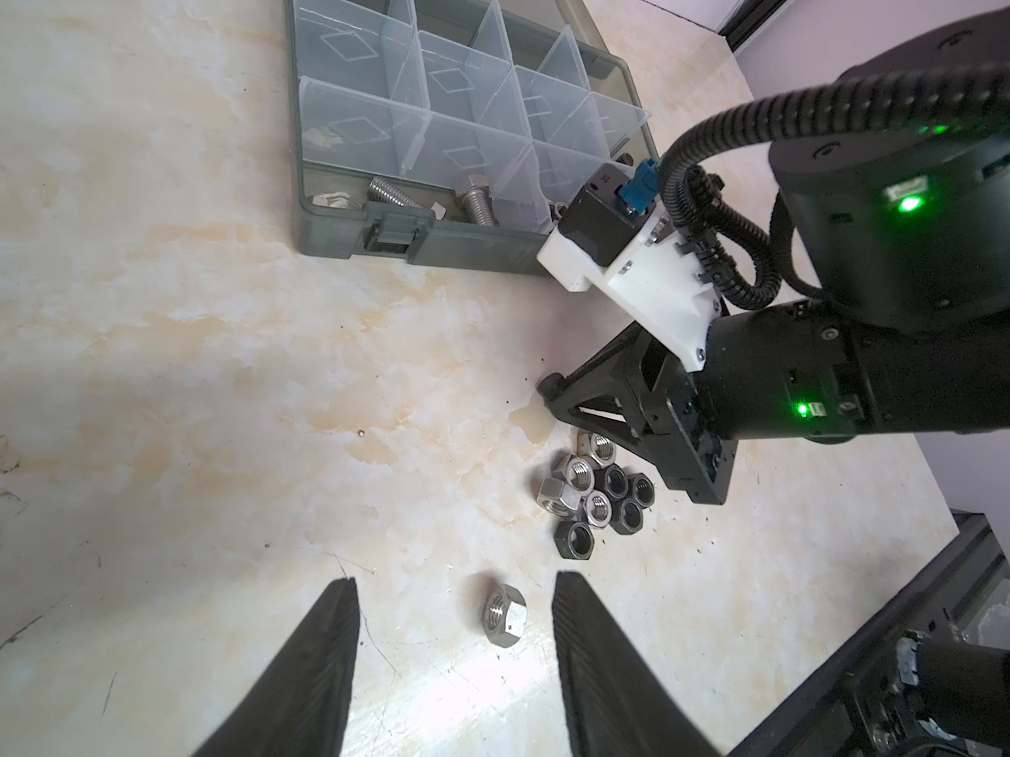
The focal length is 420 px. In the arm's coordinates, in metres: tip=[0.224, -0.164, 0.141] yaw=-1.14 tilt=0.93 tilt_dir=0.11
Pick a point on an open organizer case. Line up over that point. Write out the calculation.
Open organizer case: pixel (431, 241)
Where the gripper would land: (339, 578)
Offset right in the image ≈ 0.029 m
Offset up in the image ≈ 0.169 m
Image right, in the arm's axes = (cos(yaw), sin(yaw)) = (cos(-1.14), sin(-1.14)) = (0.418, -0.909)
Image up, in the arm's axes = (-sin(yaw), cos(yaw)) = (0.909, 0.418)
Move = offset right × image right + offset up × image up = 0.029 × (0.418, -0.909) + 0.169 × (0.909, 0.418) = (0.166, 0.044) m
Goal = tip + move = (0.224, -0.164) + (0.166, 0.044) = (0.390, -0.120) m
Length of the move = √(0.166² + 0.044²) = 0.172 m
Lined up before moving (within 0.02 m)? 0.172 ≥ 0.02, so no
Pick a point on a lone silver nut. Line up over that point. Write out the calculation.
Lone silver nut: pixel (504, 616)
Where the gripper would land: (339, 578)
Offset right in the image ≈ 0.080 m
Offset up in the image ≈ -0.017 m
Image right, in the arm's axes = (cos(yaw), sin(yaw)) = (cos(-1.14), sin(-1.14)) = (0.418, -0.909)
Image up, in the arm's axes = (-sin(yaw), cos(yaw)) = (0.909, 0.418)
Move = offset right × image right + offset up × image up = 0.080 × (0.418, -0.909) + (-0.017) × (0.909, 0.418) = (0.018, -0.080) m
Goal = tip + move = (0.224, -0.164) + (0.018, -0.080) = (0.242, -0.244) m
Length of the move = √(0.018² + (-0.080)²) = 0.082 m
Lined up before moving (within 0.02 m)? 0.082 ≥ 0.02, so no
